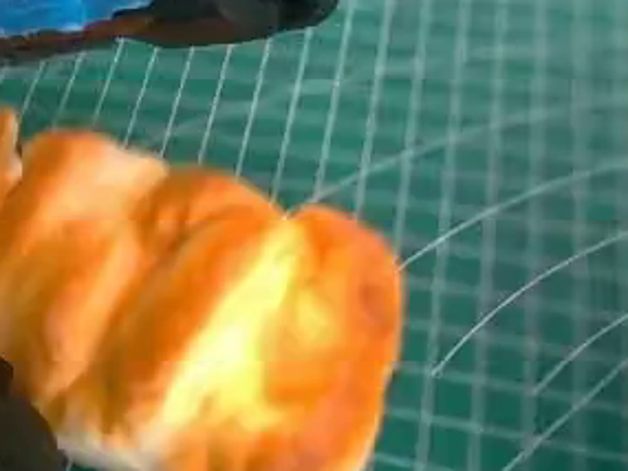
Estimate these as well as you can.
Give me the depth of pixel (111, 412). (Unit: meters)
Roughly 0.14 meters from the viewpoint.
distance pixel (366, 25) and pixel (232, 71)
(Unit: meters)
About 0.04 meters.
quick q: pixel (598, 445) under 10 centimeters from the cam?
No
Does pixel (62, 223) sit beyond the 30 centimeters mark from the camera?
No
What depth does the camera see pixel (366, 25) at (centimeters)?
Estimated at 23 centimeters.
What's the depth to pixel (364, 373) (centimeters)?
That's 15 centimeters.
